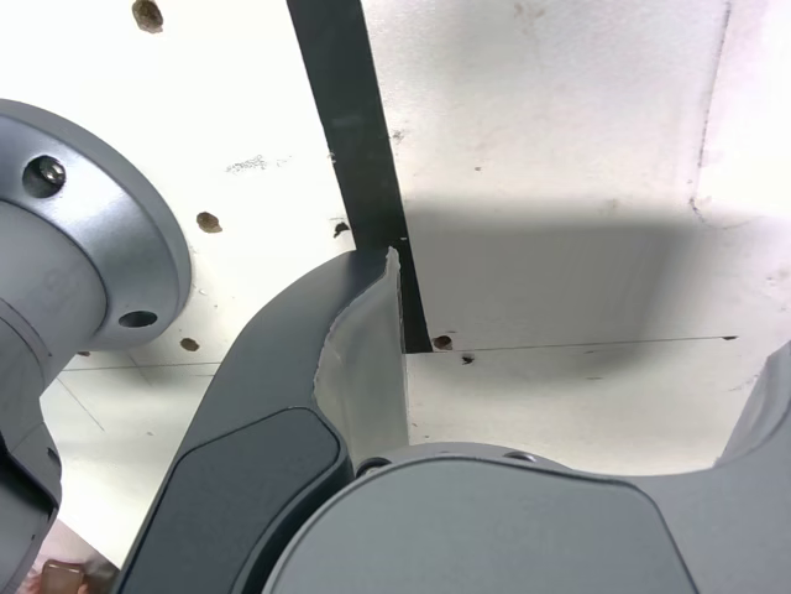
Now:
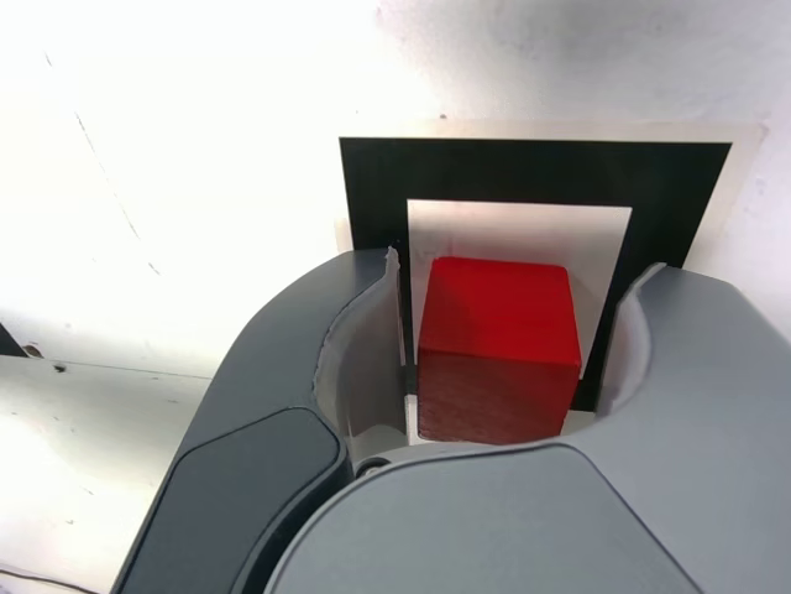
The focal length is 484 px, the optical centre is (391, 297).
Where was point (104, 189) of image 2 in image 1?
[698, 107]
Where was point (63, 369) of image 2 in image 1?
[470, 359]
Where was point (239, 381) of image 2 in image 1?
on the gripper
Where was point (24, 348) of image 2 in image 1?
[434, 340]
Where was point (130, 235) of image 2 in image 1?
[692, 165]
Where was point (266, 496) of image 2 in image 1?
on the gripper
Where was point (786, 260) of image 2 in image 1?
out of view
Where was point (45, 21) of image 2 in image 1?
out of view
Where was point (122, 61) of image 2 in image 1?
out of view
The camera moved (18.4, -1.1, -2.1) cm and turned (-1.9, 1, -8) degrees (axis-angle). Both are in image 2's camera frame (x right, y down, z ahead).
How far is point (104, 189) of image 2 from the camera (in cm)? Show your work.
In image 1: (698, 107)
Lens distortion: small
Without the rotation = (698, 107) rotated by (1.9, -1, 8) degrees = (714, 135)
Shift in x = 714 - 104 = 610 px
Pixels from centre = 714 - 391 = 323 px
Depth = (focal length * move right - pixels from centre * move ahead) / shift = (484 * 18.4 - 323 * (-2.1)) / 610 = (8905.6 - (-678.3)) / 610 = 9583.9 / 610 = 15.7 cm
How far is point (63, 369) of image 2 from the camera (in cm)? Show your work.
In image 1: (470, 359)
Lens distortion: small
Without the rotation = (470, 359) rotated by (1.9, -1, 8) degrees = (453, 352)
Shift in x = 453 - 63 = 390 px
Pixels from centre = 453 - 391 = 62 px
Depth = (focal length * move right - pixels from centre * move ahead) / shift = (484 * 18.4 - 62 * (-2.1)) / 390 = (8905.6 - (-130.2)) / 390 = 9035.8 / 390 = 23.2 cm
